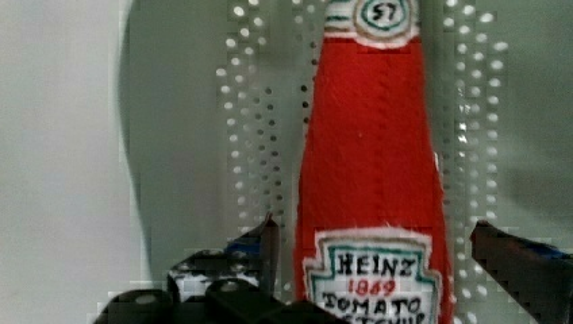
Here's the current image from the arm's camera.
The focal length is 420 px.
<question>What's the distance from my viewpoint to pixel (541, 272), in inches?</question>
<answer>5.0 in</answer>
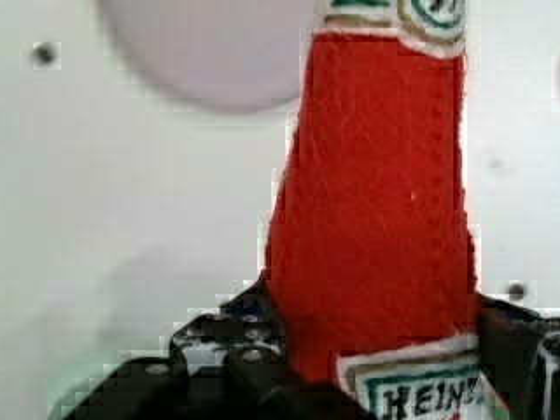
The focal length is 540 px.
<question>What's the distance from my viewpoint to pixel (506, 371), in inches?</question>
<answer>5.4 in</answer>
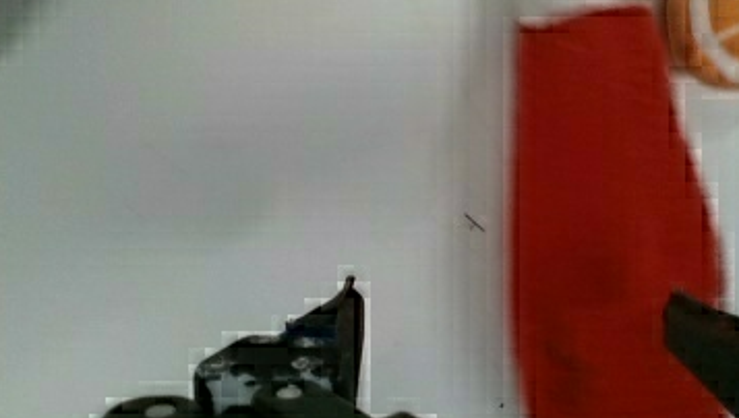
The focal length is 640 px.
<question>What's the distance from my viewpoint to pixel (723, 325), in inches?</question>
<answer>5.7 in</answer>
